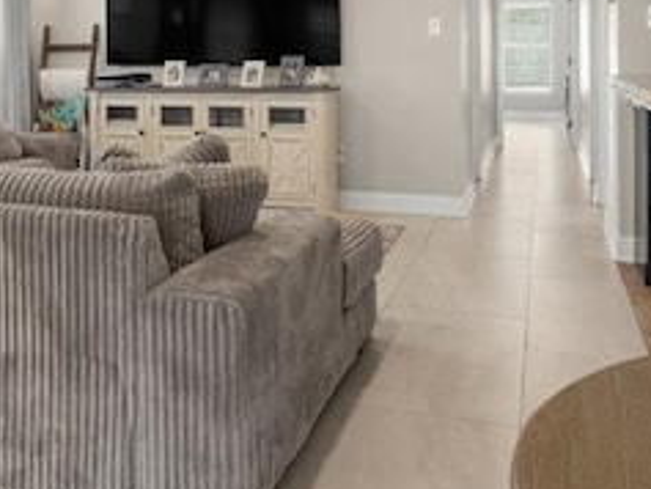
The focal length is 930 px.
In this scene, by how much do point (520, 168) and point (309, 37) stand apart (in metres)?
3.33

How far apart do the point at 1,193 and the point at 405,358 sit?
186cm

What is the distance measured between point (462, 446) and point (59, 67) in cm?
545

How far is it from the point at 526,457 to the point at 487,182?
753 centimetres

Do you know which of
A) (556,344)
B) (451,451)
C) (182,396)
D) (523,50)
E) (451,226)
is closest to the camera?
(182,396)

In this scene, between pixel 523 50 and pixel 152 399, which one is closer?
pixel 152 399

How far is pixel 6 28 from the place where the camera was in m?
6.82

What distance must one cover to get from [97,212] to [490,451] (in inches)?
53.9

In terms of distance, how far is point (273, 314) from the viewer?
7.71 ft

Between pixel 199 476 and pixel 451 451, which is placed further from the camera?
pixel 451 451

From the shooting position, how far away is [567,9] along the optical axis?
15.0m

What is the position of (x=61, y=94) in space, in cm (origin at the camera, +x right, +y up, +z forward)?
(-212, 119, 720)

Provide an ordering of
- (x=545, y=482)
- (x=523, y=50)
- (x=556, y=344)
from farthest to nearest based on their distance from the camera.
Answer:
(x=523, y=50) > (x=556, y=344) > (x=545, y=482)

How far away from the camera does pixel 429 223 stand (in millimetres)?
6421

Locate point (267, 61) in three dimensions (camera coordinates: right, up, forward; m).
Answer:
(-0.44, 1.37, 6.92)

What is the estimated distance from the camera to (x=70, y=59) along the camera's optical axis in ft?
23.9

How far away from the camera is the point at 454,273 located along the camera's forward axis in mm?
5076

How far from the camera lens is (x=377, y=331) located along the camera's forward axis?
13.2 feet

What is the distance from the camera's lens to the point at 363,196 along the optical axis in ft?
22.8

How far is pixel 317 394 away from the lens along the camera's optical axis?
2.89 m

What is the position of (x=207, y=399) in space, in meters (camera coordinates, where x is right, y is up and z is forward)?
(-0.27, -0.35, 2.15)

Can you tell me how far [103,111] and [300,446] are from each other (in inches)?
180

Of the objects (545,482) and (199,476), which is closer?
(545,482)
